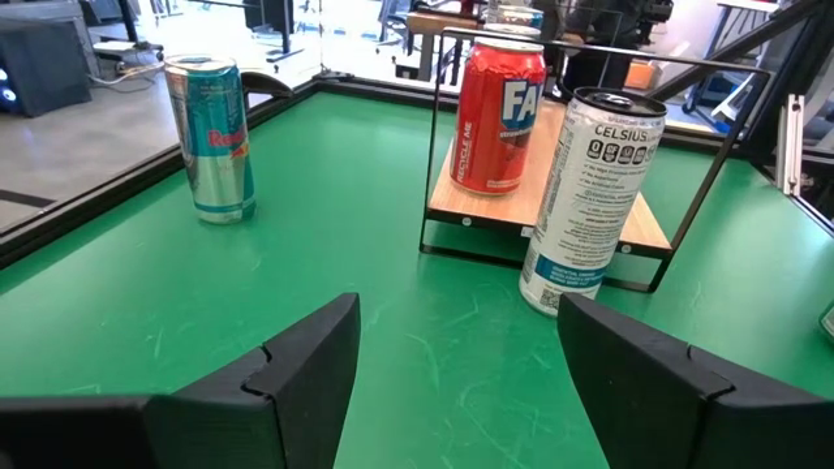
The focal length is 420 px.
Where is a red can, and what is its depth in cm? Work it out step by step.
Pixel: (504, 72)
Opposite edges: (484, 193), (510, 41)
Apparent size = sqrt((510 - 484)**2 + (193 - 41)**2) = 154 px
True size ~ 12.1 cm
Distance = focal length * true size / apparent size = 420 * 12.1 / 154 = 33.0 cm
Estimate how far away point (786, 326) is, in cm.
34.2
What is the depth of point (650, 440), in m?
0.071
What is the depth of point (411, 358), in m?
0.271
